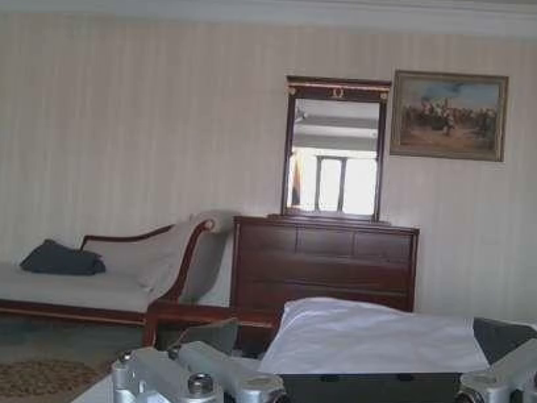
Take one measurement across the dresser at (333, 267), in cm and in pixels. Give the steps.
Actual size ≈ 114.1 cm
Opposite edges: (233, 262), (415, 272)
Size in the image = √((415 − 233)² + (272 − 262)²) = 182 px
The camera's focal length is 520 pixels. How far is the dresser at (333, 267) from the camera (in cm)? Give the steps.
Depth = focal length × actual size / size in the image = 520 × 114.1 / 182 = 326.0 cm
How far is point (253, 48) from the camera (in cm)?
377.7
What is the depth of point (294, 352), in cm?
119.1
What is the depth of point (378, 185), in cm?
369.4
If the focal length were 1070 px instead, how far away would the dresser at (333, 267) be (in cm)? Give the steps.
Depth = focal length × actual size / size in the image = 1070 × 114.1 / 182 = 670.8 cm
